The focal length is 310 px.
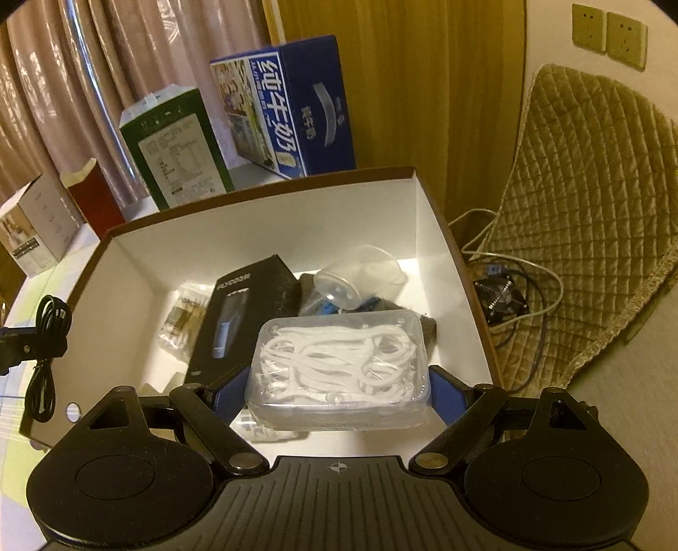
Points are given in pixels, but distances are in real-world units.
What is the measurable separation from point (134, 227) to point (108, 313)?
10.0 cm

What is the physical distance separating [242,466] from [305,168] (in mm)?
437

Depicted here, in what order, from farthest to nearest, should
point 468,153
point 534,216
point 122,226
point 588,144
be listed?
point 468,153, point 534,216, point 588,144, point 122,226

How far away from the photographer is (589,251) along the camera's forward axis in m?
0.422

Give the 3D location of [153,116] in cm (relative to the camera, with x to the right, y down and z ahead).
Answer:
(-25.5, -24.5, 33.3)

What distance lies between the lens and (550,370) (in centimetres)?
54.9

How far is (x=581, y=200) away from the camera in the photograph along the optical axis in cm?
42.1

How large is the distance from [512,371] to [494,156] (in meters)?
0.510

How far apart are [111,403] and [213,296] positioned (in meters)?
0.237

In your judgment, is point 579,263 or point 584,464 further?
point 579,263

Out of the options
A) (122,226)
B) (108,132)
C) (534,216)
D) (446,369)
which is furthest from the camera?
(108,132)

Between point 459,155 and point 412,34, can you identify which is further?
point 459,155

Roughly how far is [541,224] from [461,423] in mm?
634

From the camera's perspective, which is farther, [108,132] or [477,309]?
[108,132]

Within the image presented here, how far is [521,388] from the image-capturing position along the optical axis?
544 mm

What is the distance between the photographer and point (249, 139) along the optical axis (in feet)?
1.710

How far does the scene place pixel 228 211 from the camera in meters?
0.290

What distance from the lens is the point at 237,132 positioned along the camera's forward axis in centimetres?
54.3

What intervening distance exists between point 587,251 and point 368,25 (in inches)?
21.87

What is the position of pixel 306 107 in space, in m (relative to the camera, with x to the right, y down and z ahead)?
(-0.041, -0.246, 0.367)

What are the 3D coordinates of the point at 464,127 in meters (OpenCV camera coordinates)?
(0.283, -0.370, 0.597)

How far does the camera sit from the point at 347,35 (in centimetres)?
41.9

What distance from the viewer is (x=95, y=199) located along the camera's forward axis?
45.1cm
